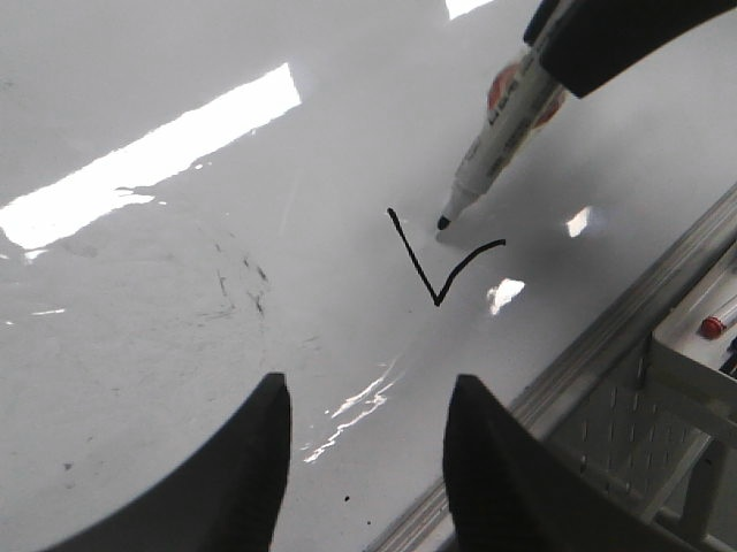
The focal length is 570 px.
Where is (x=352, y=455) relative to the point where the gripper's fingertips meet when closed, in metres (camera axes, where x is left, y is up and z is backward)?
(0.005, -0.041, -0.090)

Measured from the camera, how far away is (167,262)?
0.208 m

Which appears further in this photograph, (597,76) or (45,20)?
(45,20)

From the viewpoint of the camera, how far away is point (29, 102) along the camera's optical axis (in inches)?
8.25

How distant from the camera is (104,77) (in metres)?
0.222

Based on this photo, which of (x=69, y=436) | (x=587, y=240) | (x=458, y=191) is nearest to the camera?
(x=69, y=436)

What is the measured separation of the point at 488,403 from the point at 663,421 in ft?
1.803

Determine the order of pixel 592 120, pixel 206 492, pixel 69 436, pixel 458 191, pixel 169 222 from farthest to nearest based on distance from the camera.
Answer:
1. pixel 592 120
2. pixel 458 191
3. pixel 169 222
4. pixel 69 436
5. pixel 206 492

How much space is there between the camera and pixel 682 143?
317 millimetres

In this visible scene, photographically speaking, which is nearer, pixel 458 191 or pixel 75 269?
pixel 75 269

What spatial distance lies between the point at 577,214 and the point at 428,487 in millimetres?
146

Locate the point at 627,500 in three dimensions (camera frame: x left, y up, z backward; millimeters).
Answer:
(-256, -246, -570)

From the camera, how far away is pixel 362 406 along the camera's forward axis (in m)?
0.213

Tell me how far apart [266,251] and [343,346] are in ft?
0.156

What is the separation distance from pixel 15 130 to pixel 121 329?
0.269 feet

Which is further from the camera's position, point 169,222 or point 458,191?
point 458,191

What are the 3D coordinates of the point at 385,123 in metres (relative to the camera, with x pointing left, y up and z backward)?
(-0.007, 0.059, -0.257)

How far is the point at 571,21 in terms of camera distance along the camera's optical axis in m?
0.184

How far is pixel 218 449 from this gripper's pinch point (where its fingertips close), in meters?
0.041

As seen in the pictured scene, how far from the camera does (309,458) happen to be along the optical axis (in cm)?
20.2

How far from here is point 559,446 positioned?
23.3 cm

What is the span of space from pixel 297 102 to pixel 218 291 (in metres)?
0.090

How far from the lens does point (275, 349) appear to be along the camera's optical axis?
0.689 ft

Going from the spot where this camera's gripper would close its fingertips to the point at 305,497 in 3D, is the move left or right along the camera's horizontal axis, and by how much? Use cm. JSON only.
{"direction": "left", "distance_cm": 2.1}

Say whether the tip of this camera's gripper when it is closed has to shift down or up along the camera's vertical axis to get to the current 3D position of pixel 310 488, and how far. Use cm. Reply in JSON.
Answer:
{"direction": "down", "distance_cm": 4.9}

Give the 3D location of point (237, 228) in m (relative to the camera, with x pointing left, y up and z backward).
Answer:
(0.051, 0.010, -0.220)

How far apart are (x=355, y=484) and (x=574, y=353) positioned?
0.368 feet
